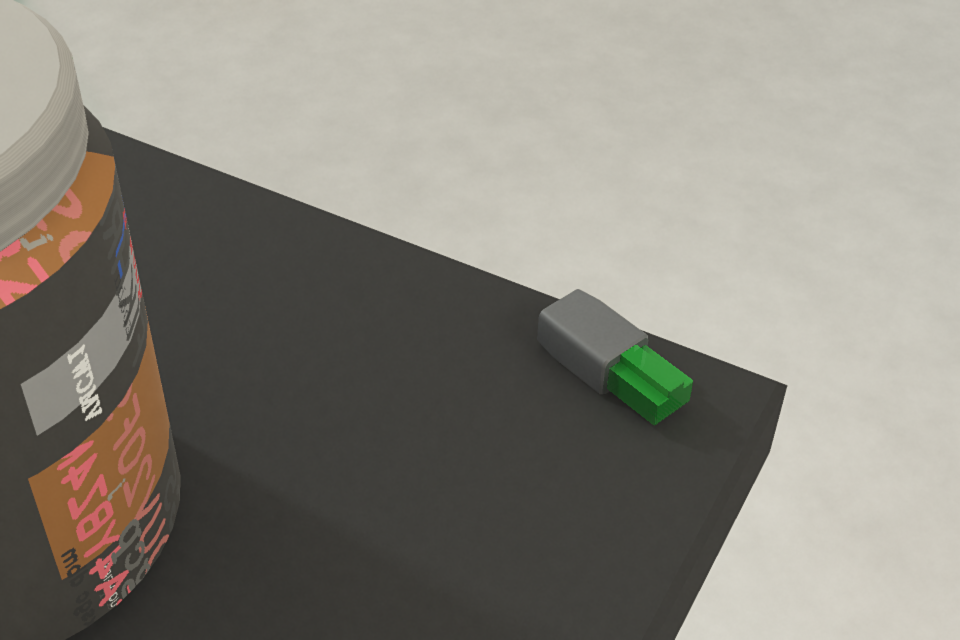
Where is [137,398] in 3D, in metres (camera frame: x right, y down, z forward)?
(-0.061, 0.014, 0.237)

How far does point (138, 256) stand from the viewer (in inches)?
13.14

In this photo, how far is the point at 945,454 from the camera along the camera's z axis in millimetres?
1353

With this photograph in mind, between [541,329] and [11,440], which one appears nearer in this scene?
[11,440]

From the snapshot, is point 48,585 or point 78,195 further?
point 48,585

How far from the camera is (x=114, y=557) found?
0.24 metres

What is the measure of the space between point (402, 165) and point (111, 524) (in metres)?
1.46

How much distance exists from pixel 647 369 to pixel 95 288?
0.13 m

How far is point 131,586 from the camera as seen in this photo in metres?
0.26

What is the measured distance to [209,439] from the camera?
29.1 cm

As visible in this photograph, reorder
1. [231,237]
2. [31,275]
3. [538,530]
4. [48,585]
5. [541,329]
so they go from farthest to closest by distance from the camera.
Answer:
1. [231,237]
2. [541,329]
3. [538,530]
4. [48,585]
5. [31,275]

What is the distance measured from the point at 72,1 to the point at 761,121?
100.7 centimetres

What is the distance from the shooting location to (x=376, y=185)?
165.0 cm

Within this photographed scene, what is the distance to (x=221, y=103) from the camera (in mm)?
1769

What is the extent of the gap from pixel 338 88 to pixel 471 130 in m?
0.20

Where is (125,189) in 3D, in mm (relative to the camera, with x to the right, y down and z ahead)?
(-94, -35, 353)

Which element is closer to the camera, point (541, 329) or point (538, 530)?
point (538, 530)

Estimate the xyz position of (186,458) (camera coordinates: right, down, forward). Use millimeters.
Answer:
(-63, 30, 287)

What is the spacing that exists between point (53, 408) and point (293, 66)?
1674 mm

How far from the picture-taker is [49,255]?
0.20m

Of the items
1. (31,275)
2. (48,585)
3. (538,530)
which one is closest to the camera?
(31,275)

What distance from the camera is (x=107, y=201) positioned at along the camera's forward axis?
0.698 feet

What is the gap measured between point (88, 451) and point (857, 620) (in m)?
1.09
